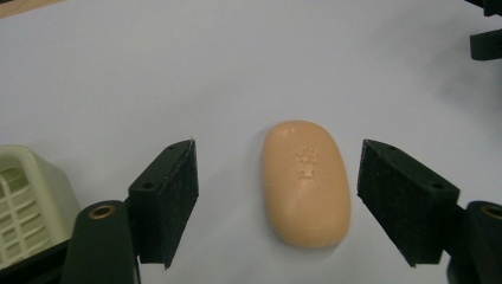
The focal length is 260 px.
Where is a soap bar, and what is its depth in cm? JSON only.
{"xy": [306, 184], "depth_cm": 16.4}
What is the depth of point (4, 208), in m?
0.16
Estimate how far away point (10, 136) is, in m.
0.20
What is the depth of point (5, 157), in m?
0.16
